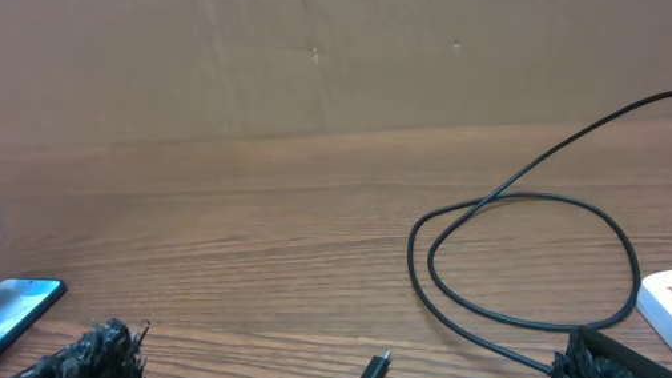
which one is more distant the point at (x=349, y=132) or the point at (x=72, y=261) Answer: The point at (x=349, y=132).
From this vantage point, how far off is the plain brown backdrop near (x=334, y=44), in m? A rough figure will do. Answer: 0.59 m.
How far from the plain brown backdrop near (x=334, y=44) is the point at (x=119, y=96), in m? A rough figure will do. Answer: 0.37 m.
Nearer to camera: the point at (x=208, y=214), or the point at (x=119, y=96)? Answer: The point at (x=208, y=214).
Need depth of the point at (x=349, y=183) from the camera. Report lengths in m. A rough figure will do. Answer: 0.51 m.
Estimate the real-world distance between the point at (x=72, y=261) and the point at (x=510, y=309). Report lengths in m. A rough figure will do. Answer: 0.43 m.
